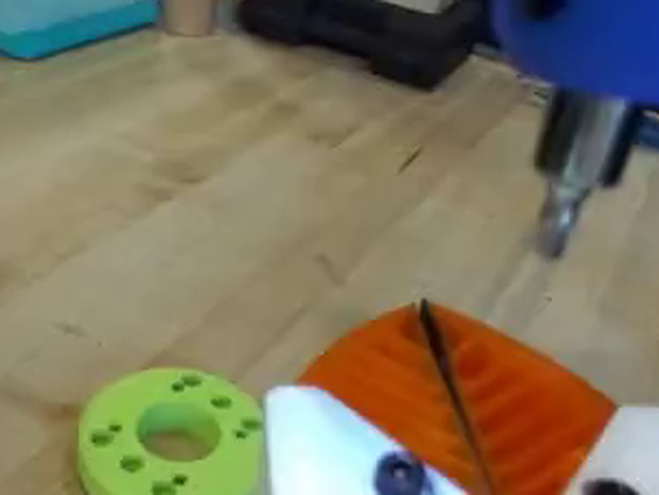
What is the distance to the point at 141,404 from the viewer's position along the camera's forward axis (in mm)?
352

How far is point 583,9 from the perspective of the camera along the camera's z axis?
0.314 feet

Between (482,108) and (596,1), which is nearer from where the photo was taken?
(596,1)

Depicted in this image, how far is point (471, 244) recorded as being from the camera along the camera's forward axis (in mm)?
579

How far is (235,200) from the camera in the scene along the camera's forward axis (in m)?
0.56

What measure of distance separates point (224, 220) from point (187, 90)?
211mm

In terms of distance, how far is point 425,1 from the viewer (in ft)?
2.76

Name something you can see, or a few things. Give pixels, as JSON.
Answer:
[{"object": "screw", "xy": [401, 478]}]

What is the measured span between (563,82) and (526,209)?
0.55m

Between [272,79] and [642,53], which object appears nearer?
[642,53]

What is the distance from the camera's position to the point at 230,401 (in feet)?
1.21

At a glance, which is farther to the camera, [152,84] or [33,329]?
[152,84]

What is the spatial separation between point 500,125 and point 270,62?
228 mm

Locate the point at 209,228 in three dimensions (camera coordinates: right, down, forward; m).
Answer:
(-0.080, -0.012, 0.523)

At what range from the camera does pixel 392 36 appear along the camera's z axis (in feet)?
2.67

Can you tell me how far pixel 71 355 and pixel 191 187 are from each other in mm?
199

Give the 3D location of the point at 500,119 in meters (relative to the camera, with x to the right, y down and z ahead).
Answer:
(0.159, -0.121, 0.791)

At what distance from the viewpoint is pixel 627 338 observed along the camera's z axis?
1.717 ft
